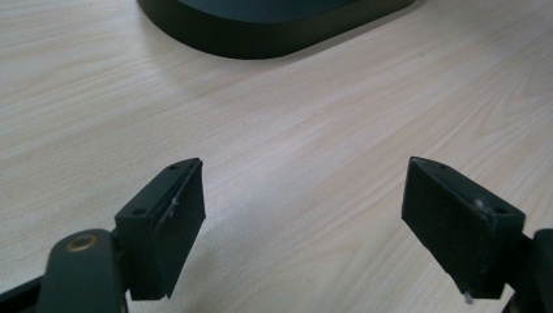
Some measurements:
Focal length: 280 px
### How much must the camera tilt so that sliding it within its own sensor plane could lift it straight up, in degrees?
59°.

